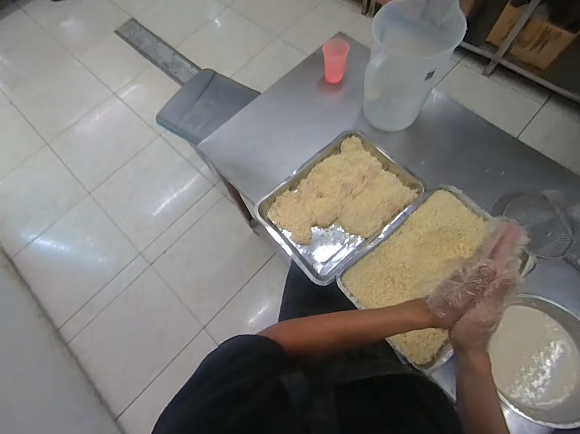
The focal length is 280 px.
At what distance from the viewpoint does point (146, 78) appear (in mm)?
2157

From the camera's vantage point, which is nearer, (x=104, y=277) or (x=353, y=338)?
(x=353, y=338)

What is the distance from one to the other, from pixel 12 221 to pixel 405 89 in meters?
2.33

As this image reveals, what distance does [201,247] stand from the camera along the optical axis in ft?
5.25

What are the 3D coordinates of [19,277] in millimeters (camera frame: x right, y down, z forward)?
(-1578, 352, 1640)

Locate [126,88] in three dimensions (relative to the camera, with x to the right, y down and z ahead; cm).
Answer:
(-124.3, -97.7, 213.3)

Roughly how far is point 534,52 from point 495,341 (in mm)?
1917

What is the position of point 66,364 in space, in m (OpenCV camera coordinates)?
(-1.036, 0.686, 1.303)

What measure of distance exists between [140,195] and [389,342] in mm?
1703

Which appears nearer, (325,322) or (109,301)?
(325,322)

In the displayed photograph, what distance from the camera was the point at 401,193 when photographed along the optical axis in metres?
0.74

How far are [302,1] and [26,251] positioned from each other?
2.56m

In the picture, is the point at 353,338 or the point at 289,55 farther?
the point at 289,55

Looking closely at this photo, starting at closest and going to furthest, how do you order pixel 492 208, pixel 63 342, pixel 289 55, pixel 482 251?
pixel 482 251 < pixel 492 208 < pixel 63 342 < pixel 289 55

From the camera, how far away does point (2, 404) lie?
916mm

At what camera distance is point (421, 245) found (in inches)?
25.11

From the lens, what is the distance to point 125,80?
2160mm

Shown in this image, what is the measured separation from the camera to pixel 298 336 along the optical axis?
0.42 metres

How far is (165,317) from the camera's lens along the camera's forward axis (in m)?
1.52

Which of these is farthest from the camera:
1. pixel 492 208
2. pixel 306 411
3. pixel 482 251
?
pixel 492 208

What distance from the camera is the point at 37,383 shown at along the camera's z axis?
1086mm

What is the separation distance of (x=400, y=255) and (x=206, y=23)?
2.54 meters

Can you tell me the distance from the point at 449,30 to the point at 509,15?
160.3cm
